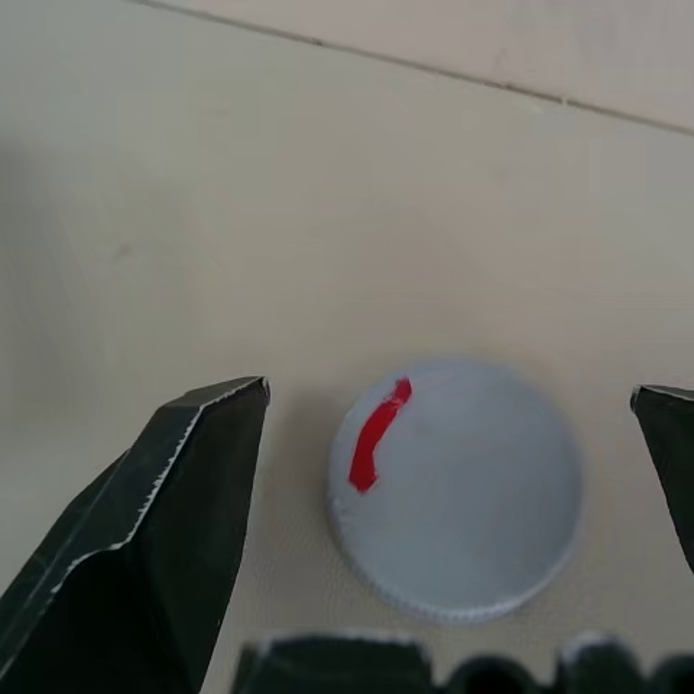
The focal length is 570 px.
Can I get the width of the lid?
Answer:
I'd put it at 1.8 inches.
